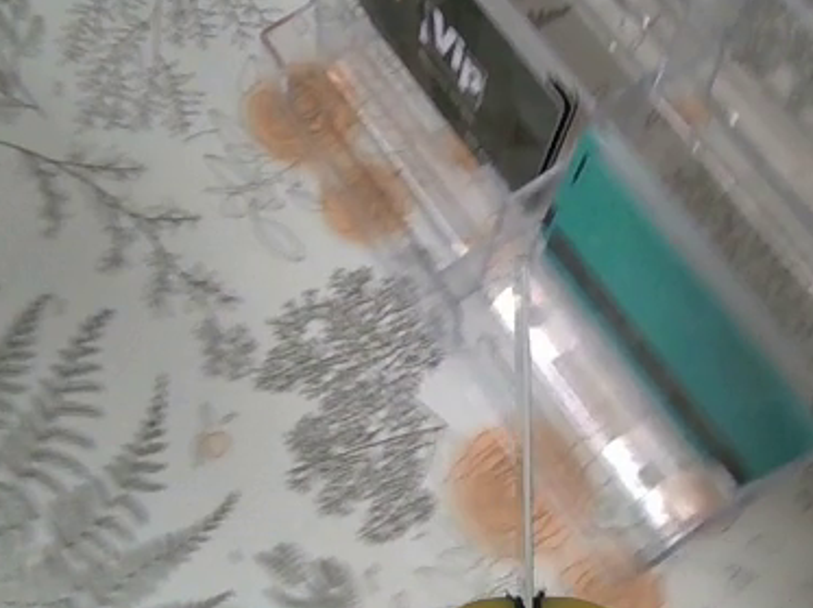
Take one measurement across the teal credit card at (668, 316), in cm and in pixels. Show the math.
Physical span ~ 9.1 cm
Edges: (560, 184), (788, 463)
Span in the image = sqrt((788 - 560)**2 + (463 - 184)**2) = 360 px
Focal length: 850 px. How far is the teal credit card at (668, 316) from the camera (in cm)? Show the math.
Depth = focal length * physical span / span in the image = 850 * 9.1 / 360 = 21.5 cm
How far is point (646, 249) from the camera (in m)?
0.209
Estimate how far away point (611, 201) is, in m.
0.210
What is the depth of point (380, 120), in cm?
29.1
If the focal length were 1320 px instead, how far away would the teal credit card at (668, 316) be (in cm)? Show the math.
Depth = focal length * physical span / span in the image = 1320 * 9.1 / 360 = 33.4 cm
